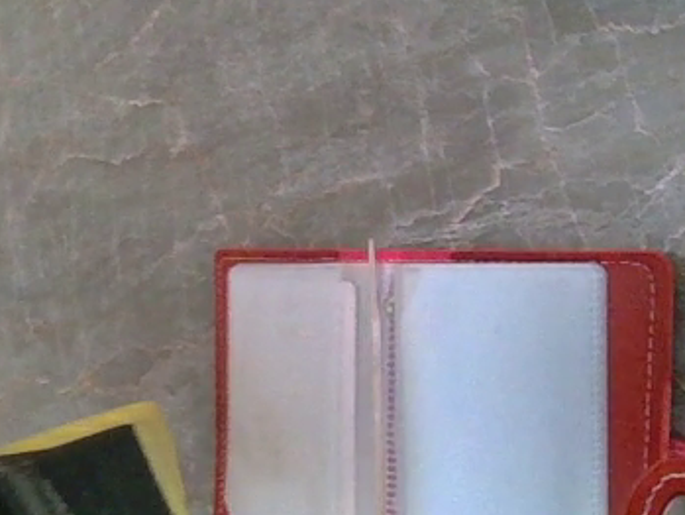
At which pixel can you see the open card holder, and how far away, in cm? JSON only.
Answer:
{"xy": [499, 405], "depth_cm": 17.6}

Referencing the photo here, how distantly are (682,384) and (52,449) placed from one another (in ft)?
0.469

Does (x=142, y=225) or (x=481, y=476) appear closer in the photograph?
(x=481, y=476)

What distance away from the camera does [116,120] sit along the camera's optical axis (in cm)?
32.6

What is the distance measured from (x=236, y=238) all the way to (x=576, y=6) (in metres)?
0.139

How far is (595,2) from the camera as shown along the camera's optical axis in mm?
177

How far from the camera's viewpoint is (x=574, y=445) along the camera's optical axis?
167 millimetres

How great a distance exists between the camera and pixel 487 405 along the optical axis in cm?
17.8

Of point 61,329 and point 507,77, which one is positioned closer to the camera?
point 507,77

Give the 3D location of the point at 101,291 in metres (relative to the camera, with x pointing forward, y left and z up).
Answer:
(0.335, 0.103, -0.015)

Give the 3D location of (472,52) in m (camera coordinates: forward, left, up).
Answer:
(0.201, -0.034, 0.053)

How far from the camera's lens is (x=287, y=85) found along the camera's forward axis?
0.824 feet

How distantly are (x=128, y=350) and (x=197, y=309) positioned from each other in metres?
0.052

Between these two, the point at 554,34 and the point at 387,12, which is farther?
the point at 387,12

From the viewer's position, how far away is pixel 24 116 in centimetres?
38.5

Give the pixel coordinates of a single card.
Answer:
(377, 368)

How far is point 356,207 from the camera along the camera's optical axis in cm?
23.0

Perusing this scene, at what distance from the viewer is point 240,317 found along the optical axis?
0.249m
